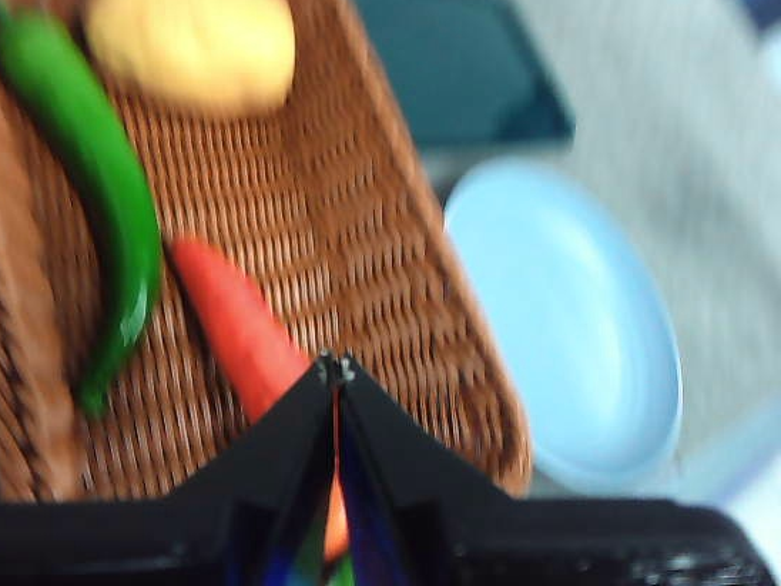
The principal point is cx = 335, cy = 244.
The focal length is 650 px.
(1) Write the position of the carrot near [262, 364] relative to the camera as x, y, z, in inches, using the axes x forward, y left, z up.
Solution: (9.6, 1.1, -1.8)
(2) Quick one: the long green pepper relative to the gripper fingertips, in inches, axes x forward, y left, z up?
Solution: (4.7, 4.4, 3.7)
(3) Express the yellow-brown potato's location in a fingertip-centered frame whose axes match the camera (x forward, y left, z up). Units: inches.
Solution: (5.4, 2.4, 4.7)
